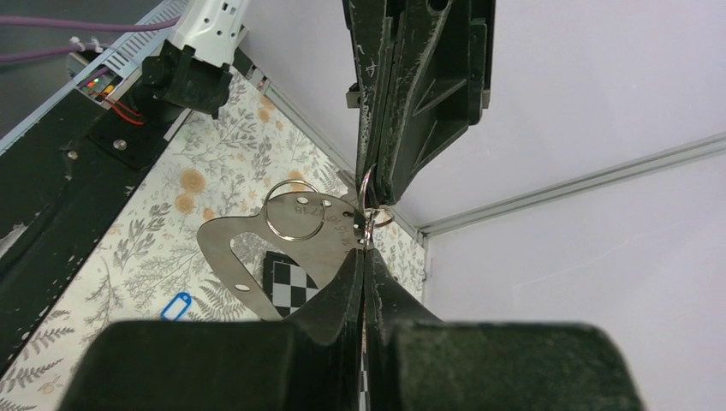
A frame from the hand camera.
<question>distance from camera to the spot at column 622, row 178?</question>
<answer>The camera depth at the spot at column 622, row 178 is 85 cm.</answer>
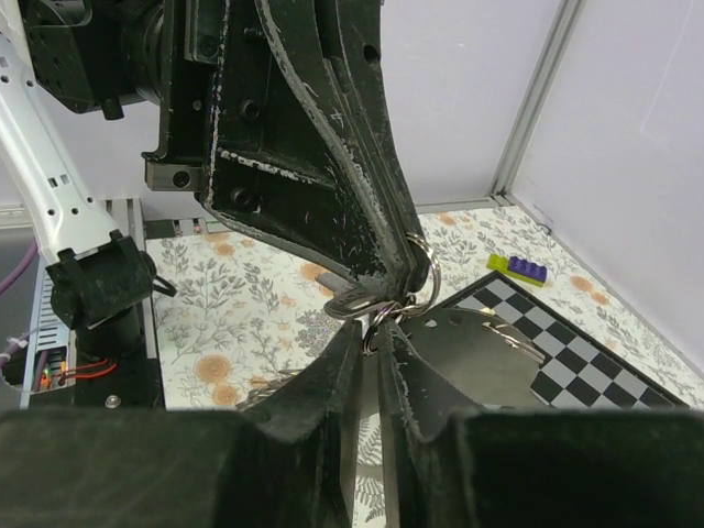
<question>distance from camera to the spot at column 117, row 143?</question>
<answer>The camera depth at the spot at column 117, row 143 is 71 cm.</answer>
